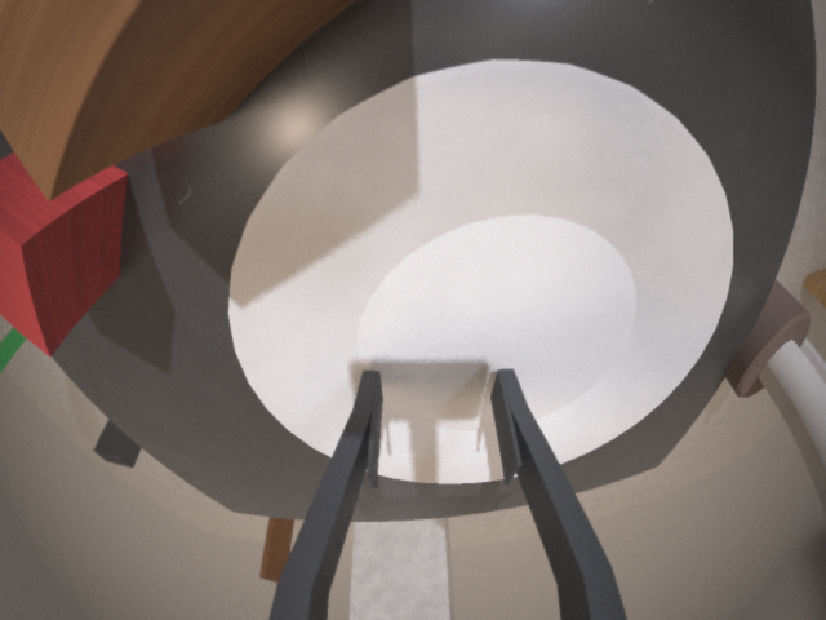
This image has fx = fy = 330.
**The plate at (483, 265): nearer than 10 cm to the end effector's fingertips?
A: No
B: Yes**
B

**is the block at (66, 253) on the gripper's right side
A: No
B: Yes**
A

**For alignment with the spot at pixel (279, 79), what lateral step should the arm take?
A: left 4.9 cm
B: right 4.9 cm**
A

